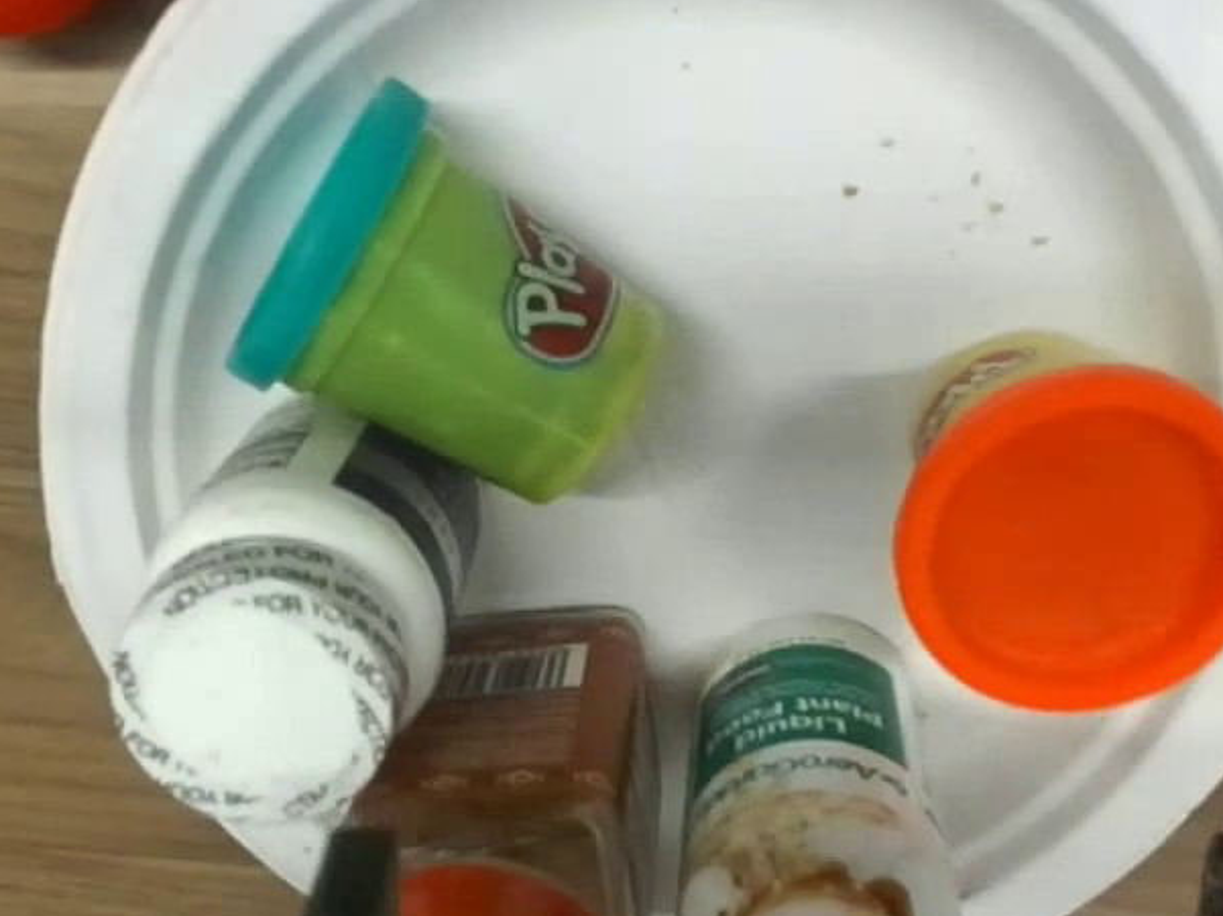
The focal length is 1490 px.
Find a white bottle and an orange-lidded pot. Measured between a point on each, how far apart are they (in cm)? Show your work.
White bottle: at (275, 670), depth ≈ 20.0 cm
Orange-lidded pot: at (1089, 501), depth ≈ 21.0 cm
Difference across the image ≈ 11.5 cm
Depth difference = 21.0 − 20.0 = 1.0 cm
Total distance = √(difference across the image² + depth difference²) = √(11.5² + 1.0²) = 11.5 cm
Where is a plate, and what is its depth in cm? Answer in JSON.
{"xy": [908, 145], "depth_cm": 23.9}
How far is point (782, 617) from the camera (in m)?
0.278
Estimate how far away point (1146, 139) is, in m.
0.224
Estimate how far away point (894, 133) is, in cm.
23.8
